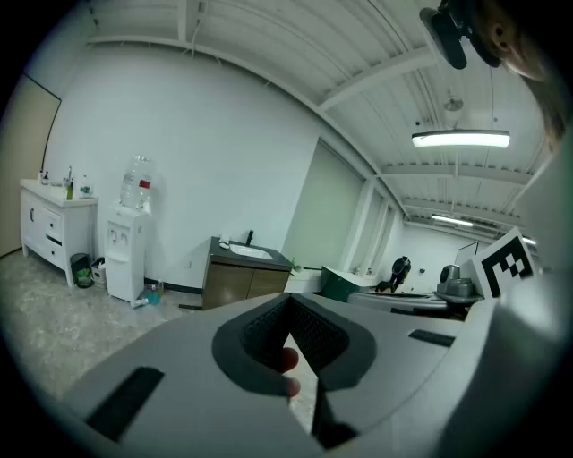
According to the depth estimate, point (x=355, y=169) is 2.4 meters from the camera.
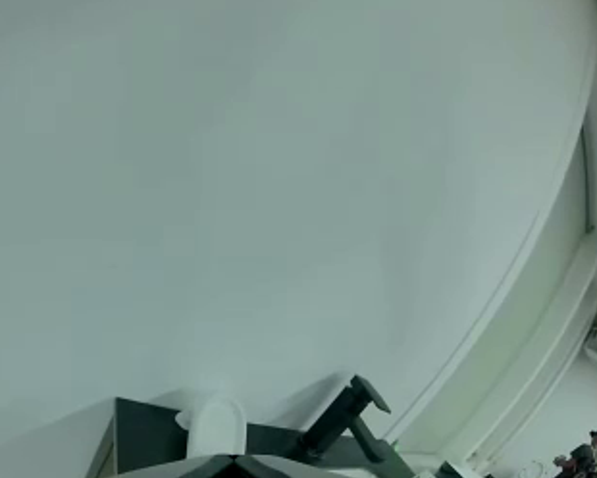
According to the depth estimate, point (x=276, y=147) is 0.3 meters from the camera.
